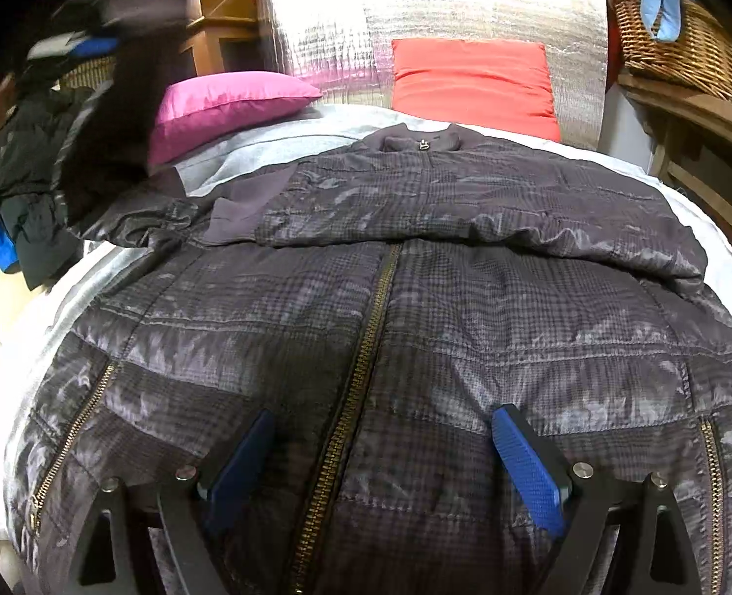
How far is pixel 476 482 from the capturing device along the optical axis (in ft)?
0.25

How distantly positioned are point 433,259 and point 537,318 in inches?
2.49

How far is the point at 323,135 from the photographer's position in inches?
16.62

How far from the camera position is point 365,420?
97 millimetres

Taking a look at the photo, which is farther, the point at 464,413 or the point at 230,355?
the point at 230,355

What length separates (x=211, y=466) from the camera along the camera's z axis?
66 mm

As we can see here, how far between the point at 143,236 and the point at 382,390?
27.0 cm

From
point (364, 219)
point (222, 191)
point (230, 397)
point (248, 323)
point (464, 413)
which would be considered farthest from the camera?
point (222, 191)

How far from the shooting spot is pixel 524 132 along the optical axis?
49.9 cm

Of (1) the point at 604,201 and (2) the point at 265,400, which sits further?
(1) the point at 604,201

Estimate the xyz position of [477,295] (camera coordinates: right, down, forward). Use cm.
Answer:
(5.2, -0.1, 13.5)

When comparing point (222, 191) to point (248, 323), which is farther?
point (222, 191)

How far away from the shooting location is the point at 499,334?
0.12 metres

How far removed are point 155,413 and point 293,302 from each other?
92 millimetres

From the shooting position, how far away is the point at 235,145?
43.5 cm

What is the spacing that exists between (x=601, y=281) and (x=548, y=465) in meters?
0.12

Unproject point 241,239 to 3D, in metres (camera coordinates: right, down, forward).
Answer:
(-0.095, -0.046, 0.214)

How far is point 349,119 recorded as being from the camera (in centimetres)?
45.0

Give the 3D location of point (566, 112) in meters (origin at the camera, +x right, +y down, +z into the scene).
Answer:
(0.536, -0.529, 0.577)

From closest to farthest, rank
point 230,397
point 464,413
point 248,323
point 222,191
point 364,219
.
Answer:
point 464,413 < point 230,397 < point 248,323 < point 364,219 < point 222,191

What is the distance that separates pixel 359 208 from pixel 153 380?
15.3cm

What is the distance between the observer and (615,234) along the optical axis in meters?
0.13

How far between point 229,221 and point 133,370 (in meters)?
0.13
